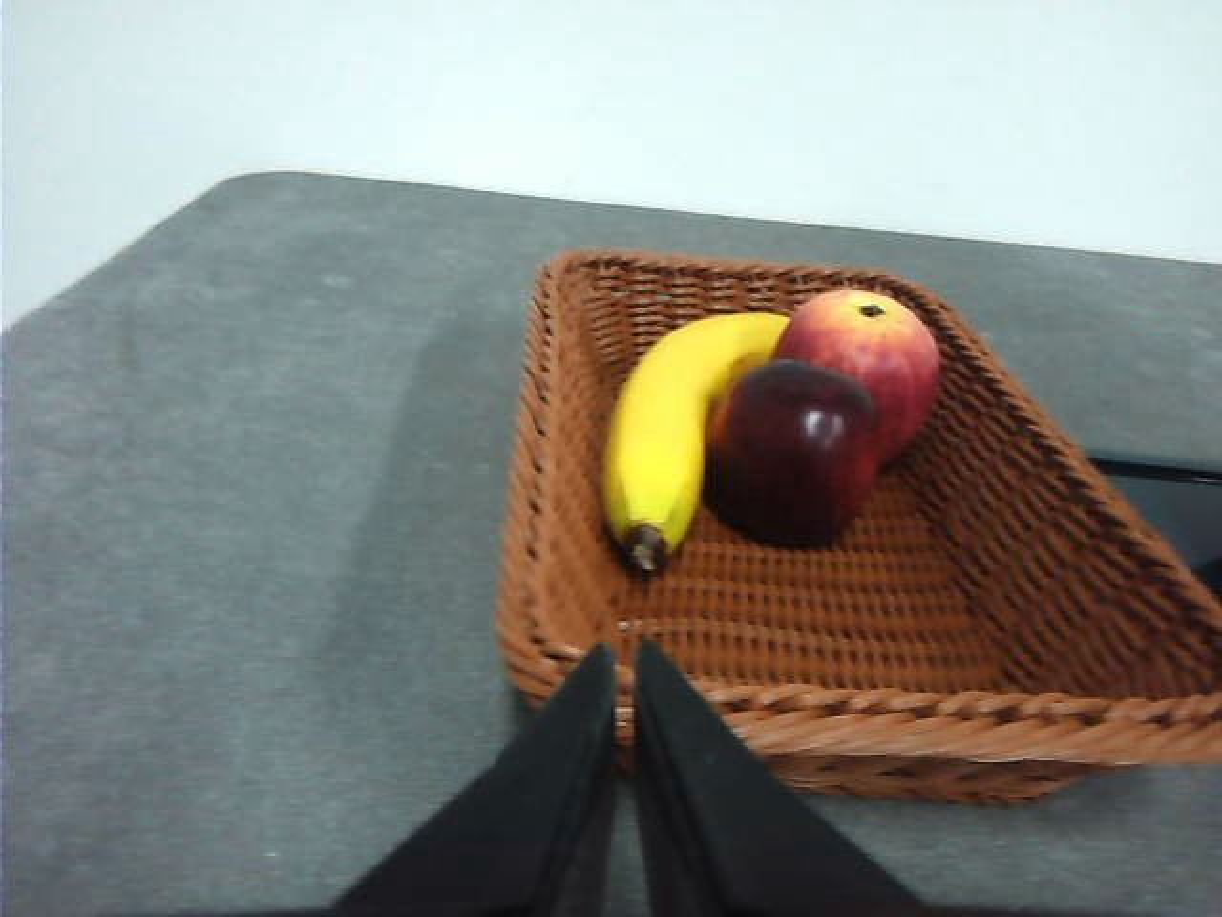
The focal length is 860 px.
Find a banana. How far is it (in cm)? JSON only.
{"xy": [655, 440], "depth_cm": 30.5}
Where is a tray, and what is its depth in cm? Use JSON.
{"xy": [999, 639], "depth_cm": 28.8}
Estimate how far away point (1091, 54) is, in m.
0.62
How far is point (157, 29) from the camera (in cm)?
60.9
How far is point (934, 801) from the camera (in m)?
0.25
